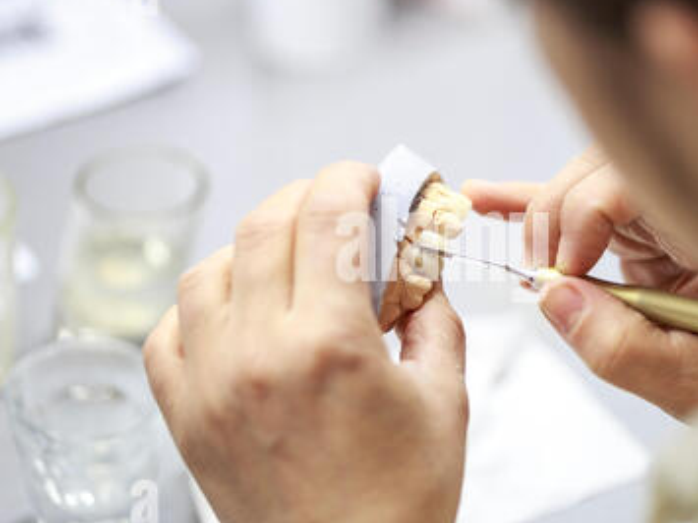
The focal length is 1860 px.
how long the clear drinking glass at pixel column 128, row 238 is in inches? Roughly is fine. 3 inches
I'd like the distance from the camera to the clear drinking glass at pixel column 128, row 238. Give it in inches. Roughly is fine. 30 inches
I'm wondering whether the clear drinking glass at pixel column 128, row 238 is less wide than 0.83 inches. No
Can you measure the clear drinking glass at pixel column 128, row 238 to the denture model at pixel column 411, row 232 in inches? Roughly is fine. 8 inches
